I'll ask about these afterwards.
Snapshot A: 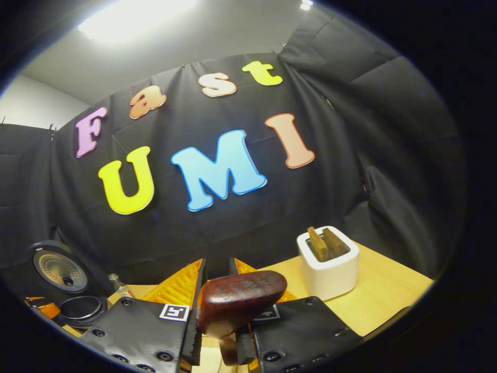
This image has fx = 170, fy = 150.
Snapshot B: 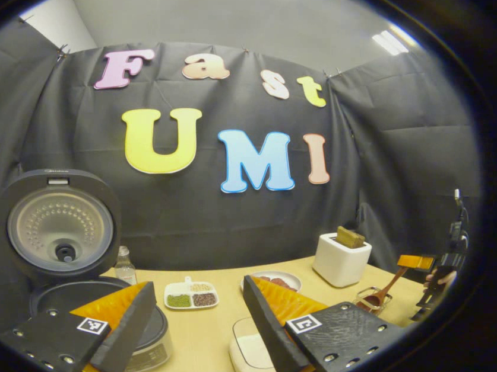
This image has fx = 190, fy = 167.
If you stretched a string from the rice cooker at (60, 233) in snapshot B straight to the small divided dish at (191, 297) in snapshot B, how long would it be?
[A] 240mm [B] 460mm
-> [B]
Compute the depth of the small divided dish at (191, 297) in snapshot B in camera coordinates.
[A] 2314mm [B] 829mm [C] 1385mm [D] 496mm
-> [D]
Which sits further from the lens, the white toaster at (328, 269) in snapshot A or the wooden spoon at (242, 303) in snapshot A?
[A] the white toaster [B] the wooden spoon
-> [A]
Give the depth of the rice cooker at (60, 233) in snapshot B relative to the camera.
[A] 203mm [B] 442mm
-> [A]
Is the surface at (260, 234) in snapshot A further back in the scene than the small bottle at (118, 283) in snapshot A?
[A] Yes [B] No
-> [A]
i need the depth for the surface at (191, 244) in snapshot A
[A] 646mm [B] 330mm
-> [A]
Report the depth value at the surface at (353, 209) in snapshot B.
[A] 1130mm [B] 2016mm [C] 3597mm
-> [A]
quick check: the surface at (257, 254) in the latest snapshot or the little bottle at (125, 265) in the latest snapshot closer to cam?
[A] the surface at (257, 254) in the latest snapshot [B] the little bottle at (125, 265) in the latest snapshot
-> [B]
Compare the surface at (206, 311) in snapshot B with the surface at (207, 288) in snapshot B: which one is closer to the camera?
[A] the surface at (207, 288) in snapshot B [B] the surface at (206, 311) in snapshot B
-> [B]
